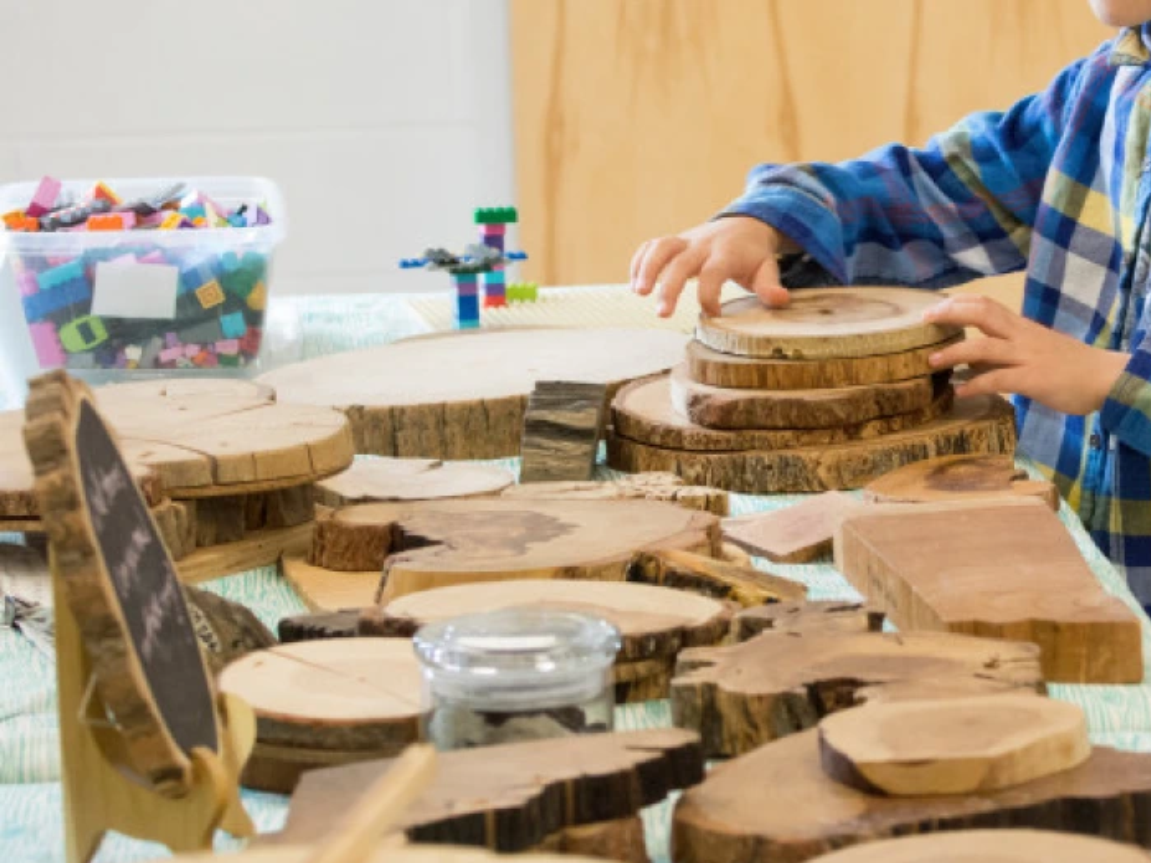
The camera is separated from the glass jar by 1.81 metres.
The depth of the large wood round at (834, 814) is 1.74 metres.
Of the two, the wooden plank and the chalkboard easel, the farther is the wooden plank.
The direct distance between the large wood round at (834, 814) and the glass jar at (517, 676) works out to 0.21 metres.
Measured end to end, the glass jar is approximately 0.11 metres.
Taking its longest dimension, the chalkboard easel measures about 0.27 metres.
